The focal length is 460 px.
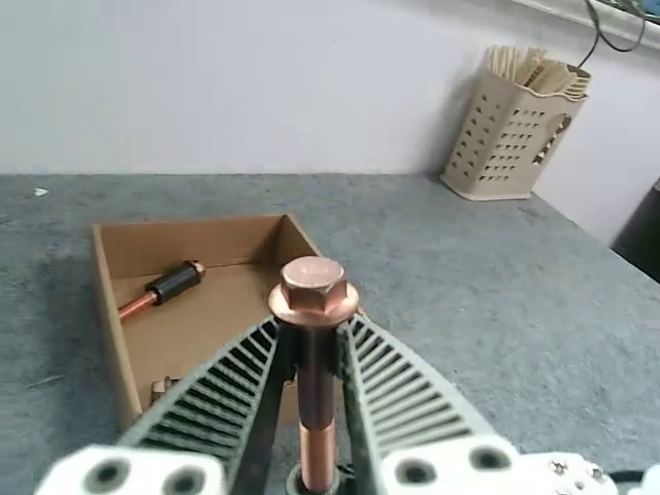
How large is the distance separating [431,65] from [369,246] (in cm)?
25.0

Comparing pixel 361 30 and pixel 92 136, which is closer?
pixel 92 136

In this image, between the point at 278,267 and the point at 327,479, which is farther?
the point at 278,267

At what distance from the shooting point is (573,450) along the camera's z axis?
13.10 inches

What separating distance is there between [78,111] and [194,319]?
0.223m

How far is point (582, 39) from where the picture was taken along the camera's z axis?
66.5cm

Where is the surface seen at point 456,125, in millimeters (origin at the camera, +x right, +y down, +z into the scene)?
(176, -169, 648)

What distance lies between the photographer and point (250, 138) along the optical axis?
50.5 cm

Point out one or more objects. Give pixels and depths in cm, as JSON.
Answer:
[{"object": "beige perforated holder", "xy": [521, 124], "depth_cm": 61.0}, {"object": "bolt", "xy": [315, 299], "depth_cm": 10.6}]

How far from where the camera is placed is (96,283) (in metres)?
0.290

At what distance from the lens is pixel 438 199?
62.4 cm

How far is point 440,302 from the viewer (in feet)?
1.421

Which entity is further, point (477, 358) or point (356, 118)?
point (356, 118)

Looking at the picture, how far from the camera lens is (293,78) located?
0.488 meters

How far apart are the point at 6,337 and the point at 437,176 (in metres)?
0.563

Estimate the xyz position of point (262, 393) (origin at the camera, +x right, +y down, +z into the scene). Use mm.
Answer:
(-14, 30, 94)

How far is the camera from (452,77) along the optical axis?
0.593 m

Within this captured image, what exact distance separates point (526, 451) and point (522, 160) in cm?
45.2
